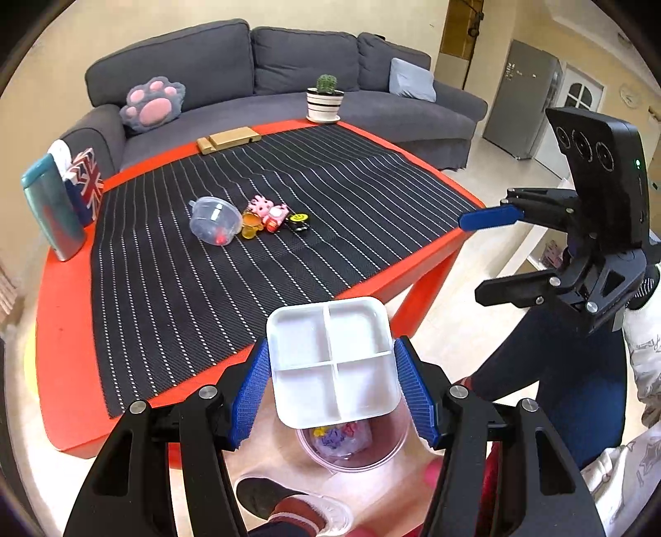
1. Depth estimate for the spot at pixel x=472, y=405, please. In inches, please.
About 2.6 inches from the camera.
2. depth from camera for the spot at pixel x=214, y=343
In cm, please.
Roughly 19.3 centimeters from the viewpoint.
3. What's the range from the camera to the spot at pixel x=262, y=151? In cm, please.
Somewhere near 43.1 centimeters.
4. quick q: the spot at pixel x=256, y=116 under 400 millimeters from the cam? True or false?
False
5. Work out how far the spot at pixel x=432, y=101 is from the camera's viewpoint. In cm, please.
Maybe 141.9 centimeters.
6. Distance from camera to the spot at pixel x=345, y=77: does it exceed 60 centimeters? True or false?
True
